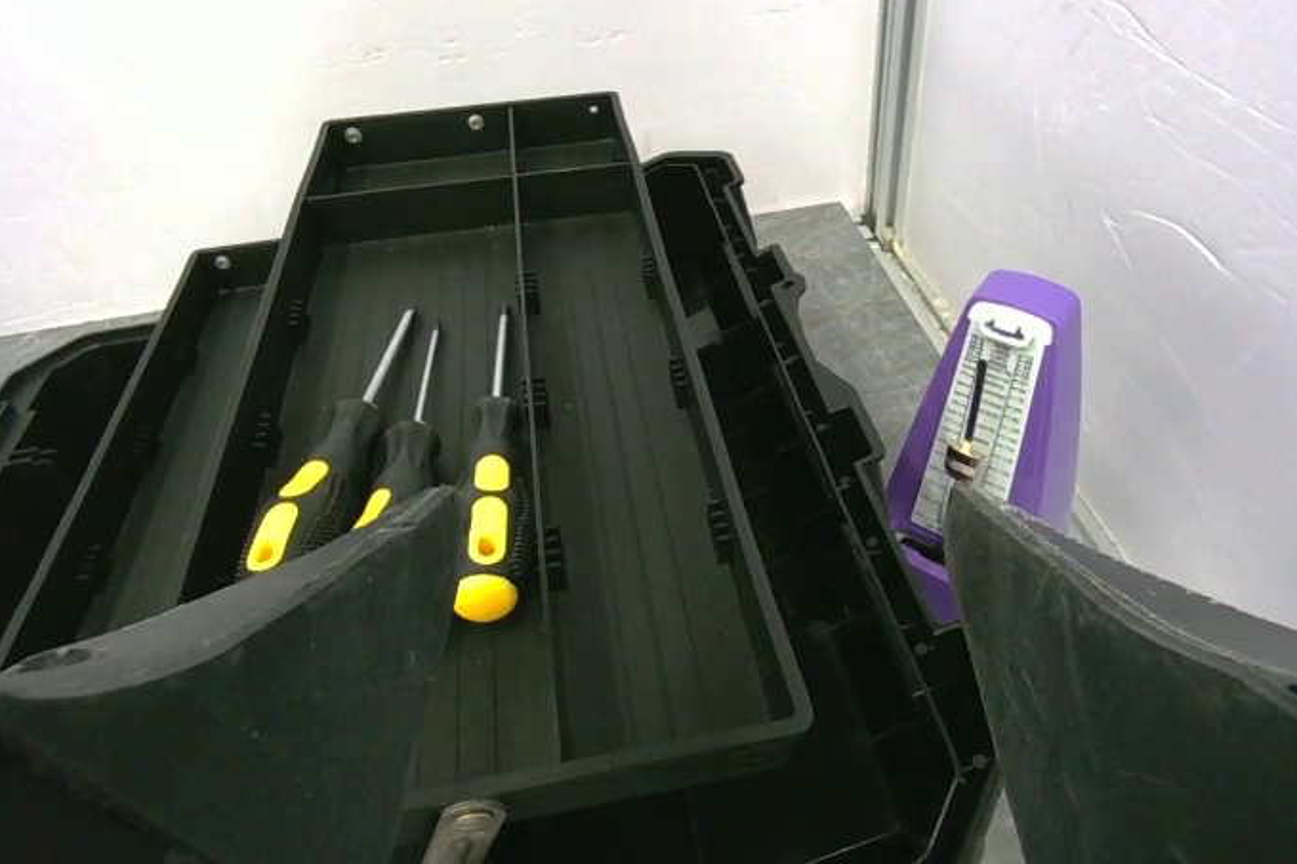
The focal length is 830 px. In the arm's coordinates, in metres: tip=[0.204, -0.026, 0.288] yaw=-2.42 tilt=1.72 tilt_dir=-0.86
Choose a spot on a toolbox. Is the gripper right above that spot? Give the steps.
Toolbox: at (716, 683)
Going straight down, the gripper lands at: (730, 735)
Error right in the picture: about -0.004 m
Error up in the picture: about 0.015 m
Picture right, in the arm's axes = (cos(yaw), sin(yaw)) = (cos(-2.42), sin(-2.42)) = (-0.751, -0.661)
Picture up, in the arm's axes = (-sin(yaw), cos(yaw)) = (0.661, -0.751)
Move = error right * picture right + error up * picture up = -0.004 * (-0.751, -0.661) + 0.015 * (0.661, -0.751) = (0.013, -0.009) m
Goal = tip + move = (0.204, -0.026) + (0.013, -0.009) = (0.217, -0.035) m
Distance to move = sqrt(0.013^2 + (-0.009)^2) = 0.016 m
Lined up (within 0.02 m)? 0.016 < 0.02, so yes
